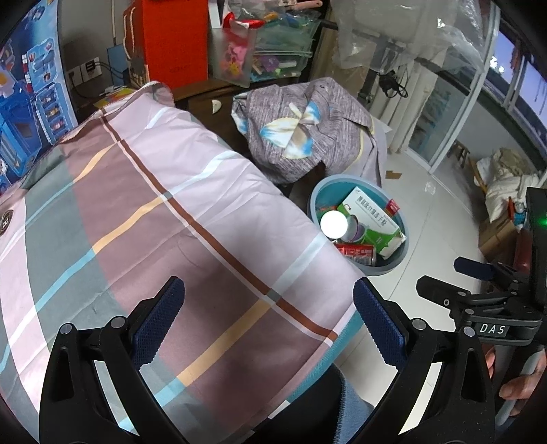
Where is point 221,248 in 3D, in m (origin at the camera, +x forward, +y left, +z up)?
(0.244, 0.055, -0.032)

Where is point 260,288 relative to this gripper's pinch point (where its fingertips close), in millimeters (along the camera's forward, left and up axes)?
(92, 8, -38)

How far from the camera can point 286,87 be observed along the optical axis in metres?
0.530

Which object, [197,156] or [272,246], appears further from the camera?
[197,156]

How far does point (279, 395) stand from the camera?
151mm

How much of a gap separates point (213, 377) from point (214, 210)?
0.672ft

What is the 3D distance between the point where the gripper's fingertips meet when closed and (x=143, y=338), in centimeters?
8.4

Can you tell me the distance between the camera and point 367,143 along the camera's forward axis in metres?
0.517

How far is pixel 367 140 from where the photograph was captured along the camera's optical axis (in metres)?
0.518

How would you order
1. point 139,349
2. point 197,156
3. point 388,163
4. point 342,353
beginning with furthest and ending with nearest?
1. point 388,163
2. point 342,353
3. point 197,156
4. point 139,349

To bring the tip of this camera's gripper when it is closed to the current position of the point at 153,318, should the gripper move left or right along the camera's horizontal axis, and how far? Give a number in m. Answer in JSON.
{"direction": "left", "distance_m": 0.048}

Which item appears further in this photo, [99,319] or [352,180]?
[352,180]

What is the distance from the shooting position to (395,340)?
2.38 inches

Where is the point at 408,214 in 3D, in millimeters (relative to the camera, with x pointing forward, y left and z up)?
(1019, -815, 44)

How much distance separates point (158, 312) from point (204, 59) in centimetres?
71.5

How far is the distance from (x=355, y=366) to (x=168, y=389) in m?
0.680

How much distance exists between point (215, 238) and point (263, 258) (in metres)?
0.064

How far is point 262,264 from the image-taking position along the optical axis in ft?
0.778

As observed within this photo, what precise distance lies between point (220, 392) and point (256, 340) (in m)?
0.070

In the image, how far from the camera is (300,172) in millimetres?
456

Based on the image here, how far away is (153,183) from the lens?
29.5 cm

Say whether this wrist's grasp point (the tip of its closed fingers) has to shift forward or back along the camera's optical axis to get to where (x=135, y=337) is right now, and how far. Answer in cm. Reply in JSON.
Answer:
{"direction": "back", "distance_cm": 7.2}

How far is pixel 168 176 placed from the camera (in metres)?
0.306

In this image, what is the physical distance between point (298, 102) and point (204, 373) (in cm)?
58.6

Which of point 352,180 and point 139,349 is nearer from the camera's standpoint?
point 139,349

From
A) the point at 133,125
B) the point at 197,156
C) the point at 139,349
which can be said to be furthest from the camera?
the point at 133,125

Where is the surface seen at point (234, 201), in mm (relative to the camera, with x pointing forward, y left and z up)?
(279, 45, 27)
